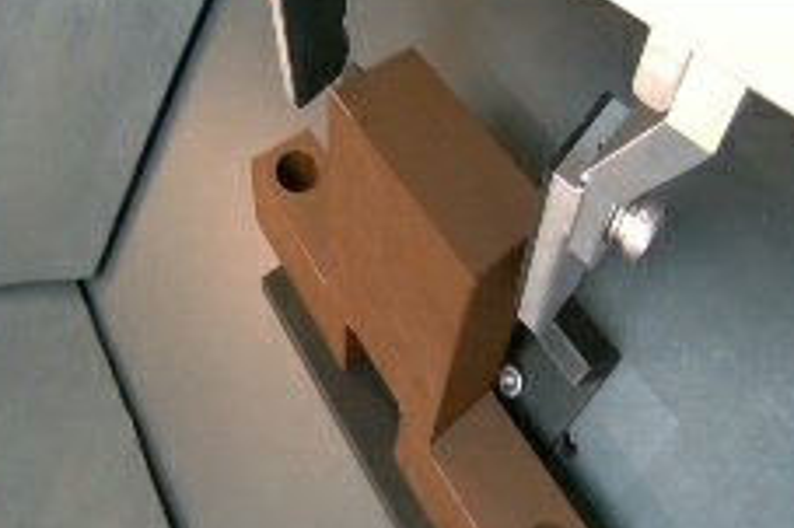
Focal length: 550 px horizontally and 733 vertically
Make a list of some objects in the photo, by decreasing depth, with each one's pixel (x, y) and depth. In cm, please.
brown block: [292, 180], 24.7 cm
black metal plate: [547, 403], 20.2 cm
brown block: [428, 215], 13.3 cm

